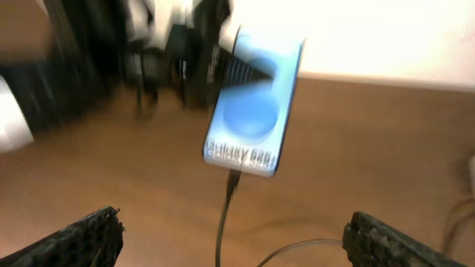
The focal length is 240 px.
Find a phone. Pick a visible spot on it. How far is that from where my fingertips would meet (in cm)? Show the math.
Where the fingertips would meet: at (234, 221), depth ≈ 9.5 cm
Phone: at (246, 132), depth ≈ 22.8 cm
Ahead = object depth - fingertip depth = 22.8 - 9.5 = 13.3 cm
Right of the fingertips ≈ 1.1 cm
Down from the fingertips ≈ -3.5 cm
Total distance = √(ahead² + right² + down²) = √(13.3² + 1.1² + (-3.5)²) = 13.8 cm
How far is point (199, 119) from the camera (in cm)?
61.0
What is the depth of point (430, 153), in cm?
46.0
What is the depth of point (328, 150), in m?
0.501
